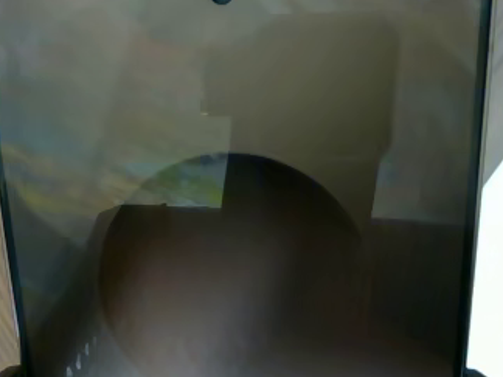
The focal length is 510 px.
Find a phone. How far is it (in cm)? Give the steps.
Location: (235, 96)
Endpoints: (5, 238), (475, 220)
Size in pixels = sqrt((475 - 5)**2 + (238 - 220)**2) = 470 px
Physical size ~ 7.9 cm
Distance = focal length * physical size / size in pixels = 510 * 7.9 / 470 = 8.6 cm
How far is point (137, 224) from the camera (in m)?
0.09
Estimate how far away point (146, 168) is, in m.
0.08
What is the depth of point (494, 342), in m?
0.63
